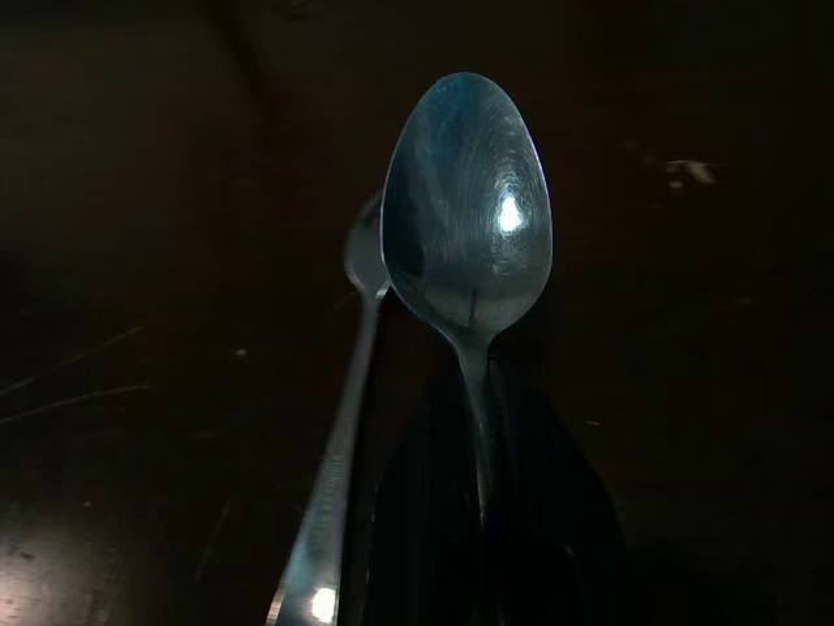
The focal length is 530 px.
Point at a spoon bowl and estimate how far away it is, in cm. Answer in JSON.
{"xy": [465, 210], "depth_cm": 11.9}
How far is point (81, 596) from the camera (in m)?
0.130
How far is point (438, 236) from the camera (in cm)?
11.9
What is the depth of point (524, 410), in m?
0.085
